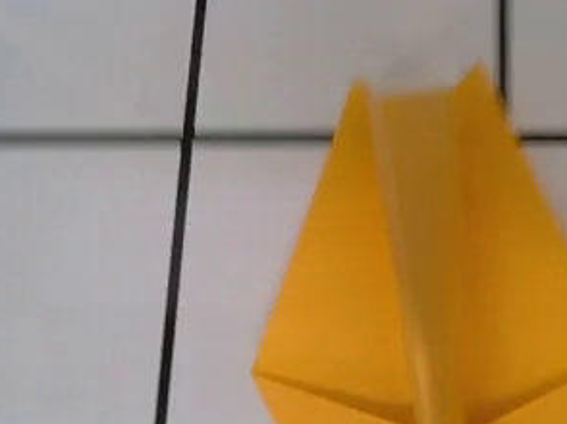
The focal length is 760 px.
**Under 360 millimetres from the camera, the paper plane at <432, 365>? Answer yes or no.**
Yes.

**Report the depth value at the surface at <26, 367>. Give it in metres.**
0.243 metres.

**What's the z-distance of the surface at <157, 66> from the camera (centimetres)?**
25.8 centimetres.

